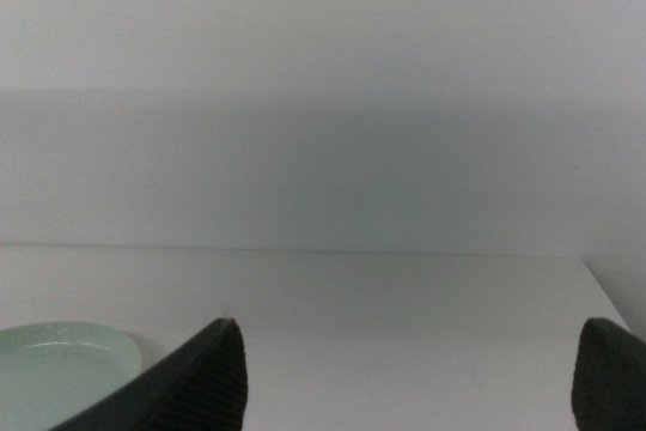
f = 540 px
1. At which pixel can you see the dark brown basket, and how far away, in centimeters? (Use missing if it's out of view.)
missing
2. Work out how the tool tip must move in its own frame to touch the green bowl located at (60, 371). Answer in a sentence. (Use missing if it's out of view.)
Using the gripper's own axes, the move from the fingertips to the green bowl located at (60, 371) is 26 cm left, 20 cm down and 26 cm forward.
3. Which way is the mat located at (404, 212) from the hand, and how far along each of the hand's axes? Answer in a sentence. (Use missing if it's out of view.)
missing
